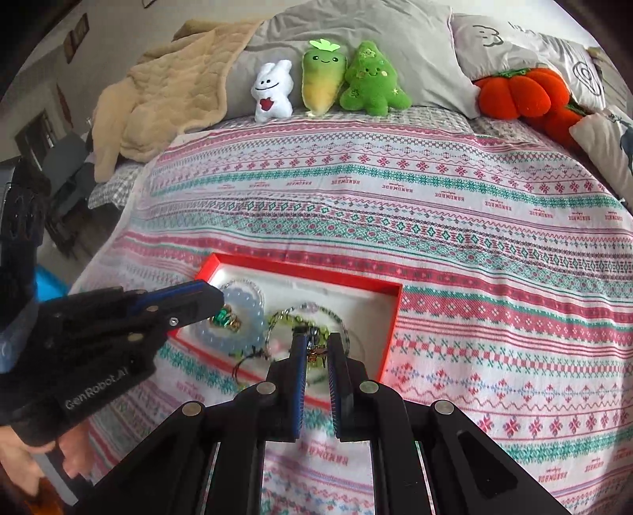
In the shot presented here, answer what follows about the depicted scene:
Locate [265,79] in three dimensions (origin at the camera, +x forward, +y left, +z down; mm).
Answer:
(463, 134, -511)

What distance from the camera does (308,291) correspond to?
197 millimetres

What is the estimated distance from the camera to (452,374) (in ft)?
0.532

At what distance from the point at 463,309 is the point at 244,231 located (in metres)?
0.262

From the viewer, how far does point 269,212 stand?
11.67 inches

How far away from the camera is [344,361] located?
3.81 inches

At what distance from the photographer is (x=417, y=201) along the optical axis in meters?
0.279

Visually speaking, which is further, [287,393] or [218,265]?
[218,265]

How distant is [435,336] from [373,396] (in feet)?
0.450

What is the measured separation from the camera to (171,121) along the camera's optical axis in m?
0.615

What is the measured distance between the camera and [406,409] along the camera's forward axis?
0.236 feet

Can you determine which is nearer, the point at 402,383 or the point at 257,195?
the point at 402,383

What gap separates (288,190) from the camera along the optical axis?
33.4 cm

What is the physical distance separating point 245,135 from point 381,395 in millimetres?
508

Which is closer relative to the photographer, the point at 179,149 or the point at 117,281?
the point at 117,281

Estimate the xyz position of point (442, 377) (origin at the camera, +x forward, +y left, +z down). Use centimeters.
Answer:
(16.4, -9.9, 7.8)

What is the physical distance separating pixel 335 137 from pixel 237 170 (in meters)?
0.182

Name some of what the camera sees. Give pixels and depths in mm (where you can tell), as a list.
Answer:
- green bead bracelet (285, 321)
- small gold earring (314, 350)
- beige blanket (170, 87)
- green stone (224, 317)
- pale blue bead bracelet (245, 317)
- red jewelry box (390, 329): 147 mm
